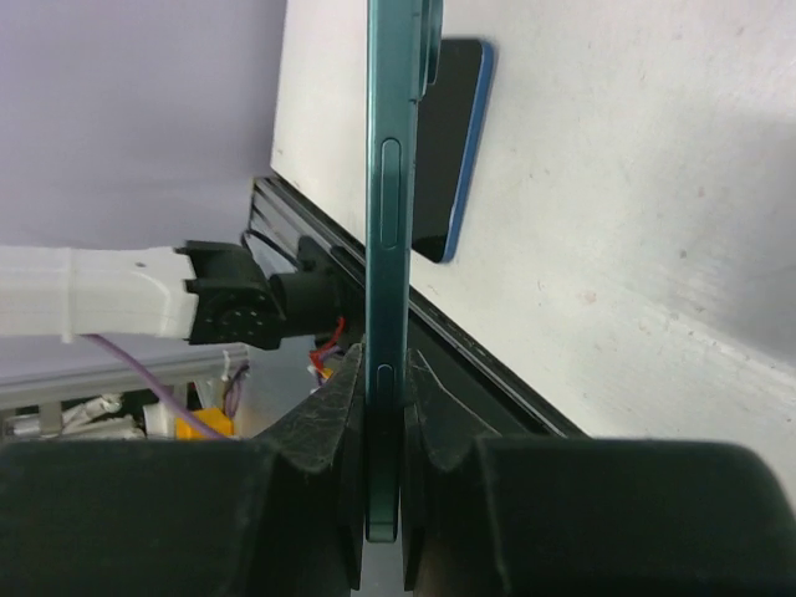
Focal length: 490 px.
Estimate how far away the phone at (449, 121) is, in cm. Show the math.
True span ≈ 14.4 cm
Edge pixels: (421, 253), (467, 38)
Span in the image = √((467 - 421)² + (253 - 38)²) = 220 px
Distance from the camera = focal length × true span / span in the image = 490 × 14.4 / 220 = 32.1 cm
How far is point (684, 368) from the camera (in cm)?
21.3
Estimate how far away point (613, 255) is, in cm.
23.8
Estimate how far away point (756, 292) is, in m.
0.188
